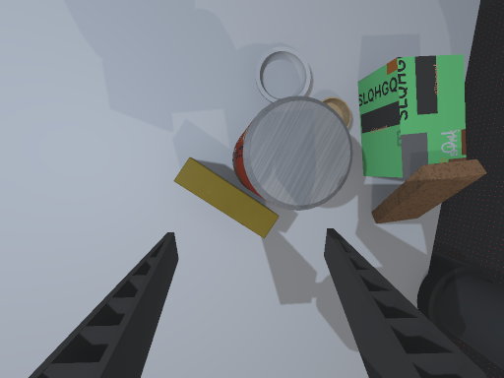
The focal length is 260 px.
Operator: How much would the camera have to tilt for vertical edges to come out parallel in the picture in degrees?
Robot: About 81°
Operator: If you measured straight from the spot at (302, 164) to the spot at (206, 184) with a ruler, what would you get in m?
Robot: About 0.081m
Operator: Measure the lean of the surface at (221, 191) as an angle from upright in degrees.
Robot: About 90°
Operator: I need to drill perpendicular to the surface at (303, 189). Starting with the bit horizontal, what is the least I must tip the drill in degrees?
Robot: About 90°
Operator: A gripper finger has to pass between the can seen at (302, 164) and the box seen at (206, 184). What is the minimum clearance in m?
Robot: About 0.004m
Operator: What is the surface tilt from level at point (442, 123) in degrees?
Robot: About 0°
